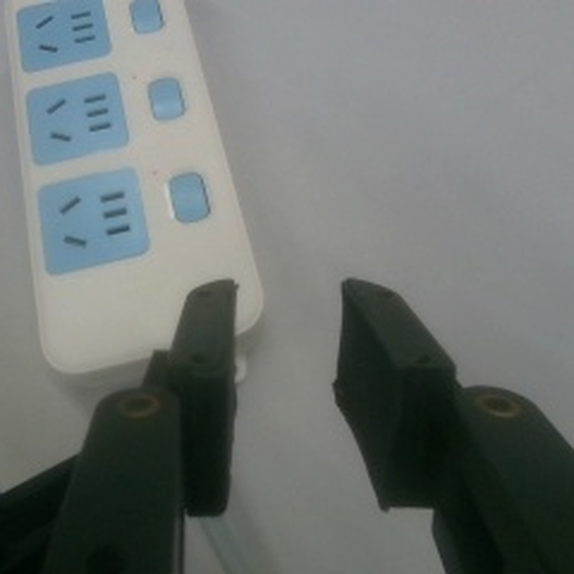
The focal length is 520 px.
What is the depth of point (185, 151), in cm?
18.0
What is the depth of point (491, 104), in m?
0.218
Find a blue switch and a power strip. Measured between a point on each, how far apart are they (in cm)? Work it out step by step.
Blue switch: pixel (190, 197), depth ≈ 17.4 cm
Power strip: pixel (132, 209), depth ≈ 17.3 cm
Offset across the image ≈ 1.9 cm
Depth offset = 17.4 - 17.3 = 0.1 cm
Distance = √(offset across the image² + depth offset²) = √(1.9² + 0.1²) = 1.9 cm
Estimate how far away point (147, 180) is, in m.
0.177
